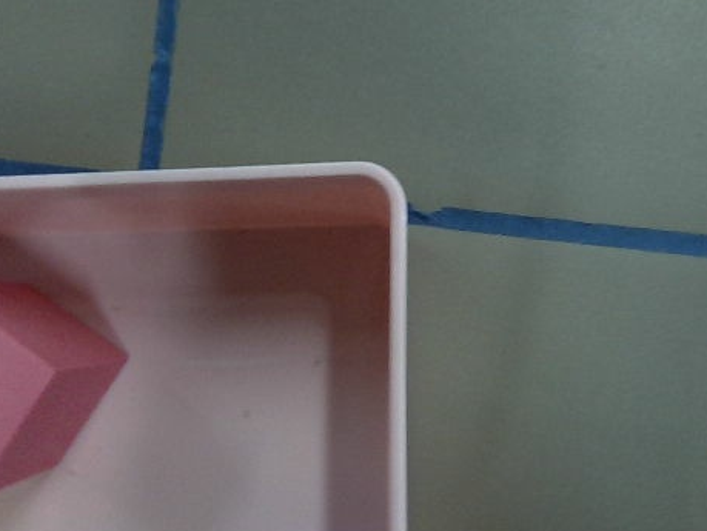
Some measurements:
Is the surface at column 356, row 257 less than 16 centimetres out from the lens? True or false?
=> False.
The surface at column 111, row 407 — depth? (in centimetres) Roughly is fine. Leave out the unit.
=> 34
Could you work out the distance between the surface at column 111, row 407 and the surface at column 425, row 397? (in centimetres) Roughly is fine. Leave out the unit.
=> 15
